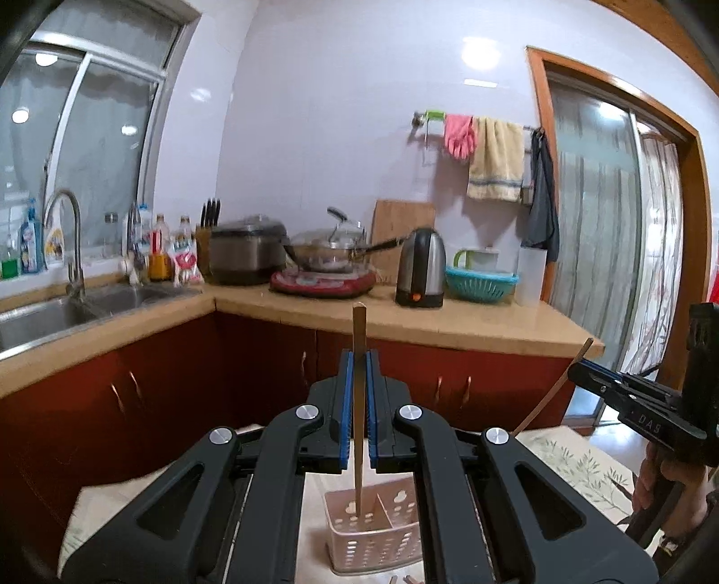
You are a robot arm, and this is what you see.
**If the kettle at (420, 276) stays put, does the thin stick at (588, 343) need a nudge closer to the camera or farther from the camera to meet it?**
farther

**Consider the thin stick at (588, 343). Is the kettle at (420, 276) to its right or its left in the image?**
left

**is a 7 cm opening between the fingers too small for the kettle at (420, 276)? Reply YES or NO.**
YES

